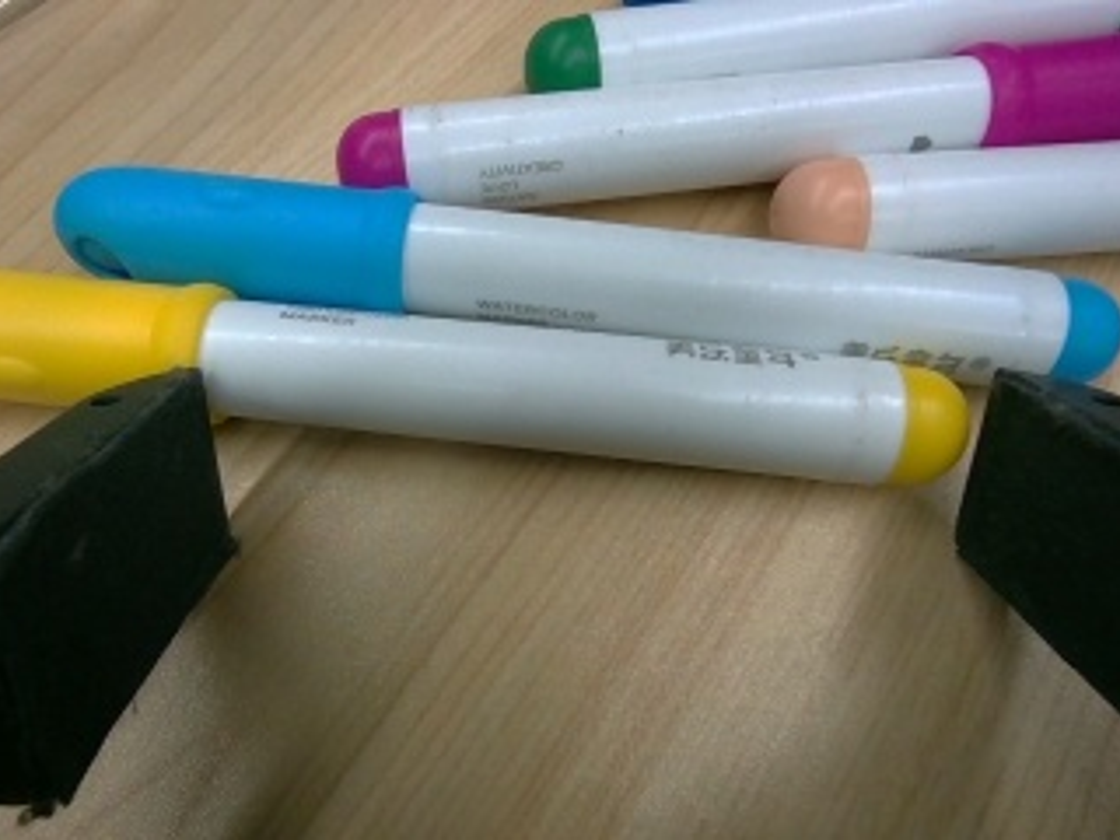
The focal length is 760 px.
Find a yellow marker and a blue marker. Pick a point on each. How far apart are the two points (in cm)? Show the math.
Yellow marker: pixel (407, 376), depth ≈ 8.7 cm
Blue marker: pixel (582, 278), depth ≈ 9.3 cm
Gap in the image plane ≈ 2.4 cm
Depth gap = 9.3 − 8.7 = 0.6 cm
Total distance = √(gap in the image plane² + depth gap²) = √(2.4² + 0.6²) = 2.5 cm
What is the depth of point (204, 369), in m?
0.088
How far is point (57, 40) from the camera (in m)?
0.127
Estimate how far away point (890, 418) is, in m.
0.086
